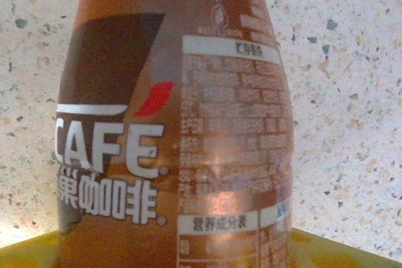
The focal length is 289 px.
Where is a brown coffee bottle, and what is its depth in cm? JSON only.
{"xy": [174, 139], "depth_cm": 5.4}
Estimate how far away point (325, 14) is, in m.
0.10
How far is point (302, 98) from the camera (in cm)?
11.0
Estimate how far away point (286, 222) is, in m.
0.07
